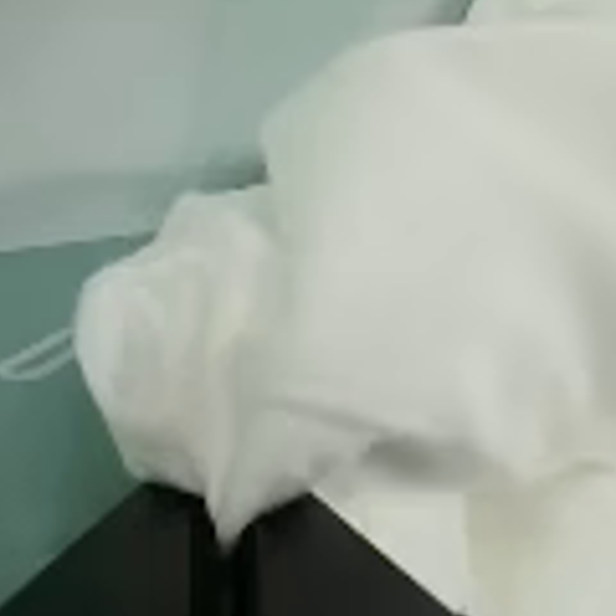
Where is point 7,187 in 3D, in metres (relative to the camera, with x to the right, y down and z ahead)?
(-0.045, -0.018, 0.182)

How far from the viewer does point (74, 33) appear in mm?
180

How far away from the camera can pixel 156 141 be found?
0.199 m

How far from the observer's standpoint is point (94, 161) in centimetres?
19.2

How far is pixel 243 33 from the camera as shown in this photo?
20.4cm

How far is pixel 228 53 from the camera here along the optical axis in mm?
203

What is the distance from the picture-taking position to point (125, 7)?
184 mm

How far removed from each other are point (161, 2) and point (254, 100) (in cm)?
2.8

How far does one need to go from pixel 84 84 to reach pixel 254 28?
3.4 cm

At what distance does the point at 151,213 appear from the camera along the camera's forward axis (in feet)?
0.672

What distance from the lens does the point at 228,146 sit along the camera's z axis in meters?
0.211

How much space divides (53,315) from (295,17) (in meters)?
0.065

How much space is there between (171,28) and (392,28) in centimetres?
5.3

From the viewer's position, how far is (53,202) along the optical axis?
190 millimetres

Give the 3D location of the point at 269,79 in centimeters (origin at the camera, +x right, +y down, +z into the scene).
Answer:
(-0.7, -3.9, 21.2)

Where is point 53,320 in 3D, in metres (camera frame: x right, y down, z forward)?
(-0.041, 0.002, 0.199)
